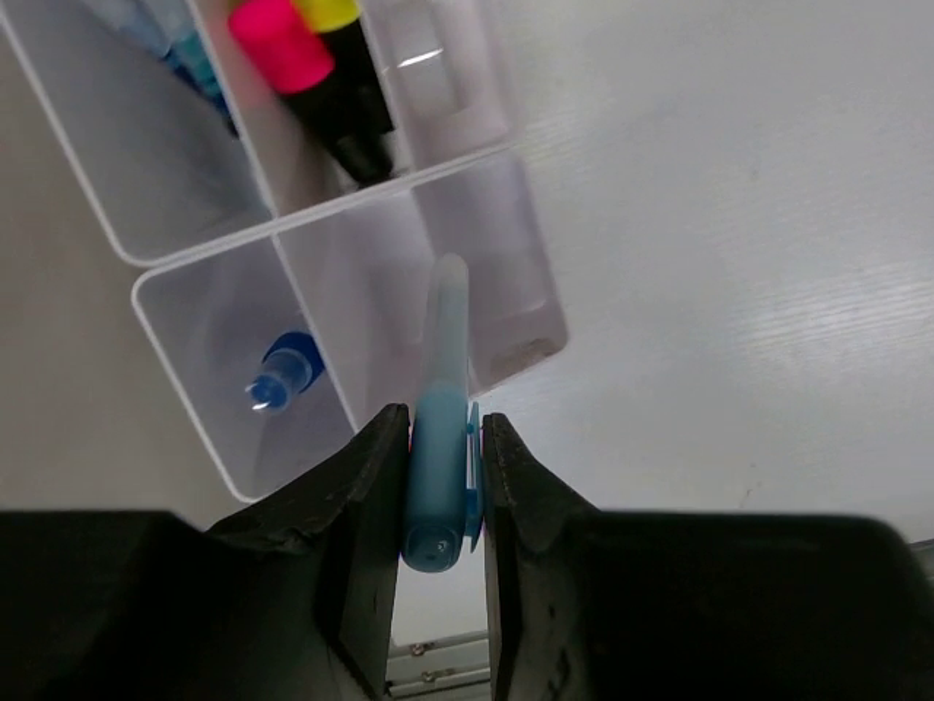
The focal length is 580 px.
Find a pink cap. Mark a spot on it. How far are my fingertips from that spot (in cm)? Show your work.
Where the fingertips would meet: pixel (443, 420), depth ≈ 14.9 cm
Pink cap: pixel (286, 51), depth ≈ 21.6 cm
Ahead = object depth − fingertip depth = 21.6 − 14.9 = 6.7 cm
Right of the fingertips ≈ -6.3 cm
Down from the fingertips ≈ -13.2 cm
Total distance = √(ahead² + right² + down²) = √(6.7² + (-6.3)² + (-13.2)²) = 16.1 cm
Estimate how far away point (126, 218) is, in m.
0.19
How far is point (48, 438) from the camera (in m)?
0.37
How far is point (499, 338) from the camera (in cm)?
31.1
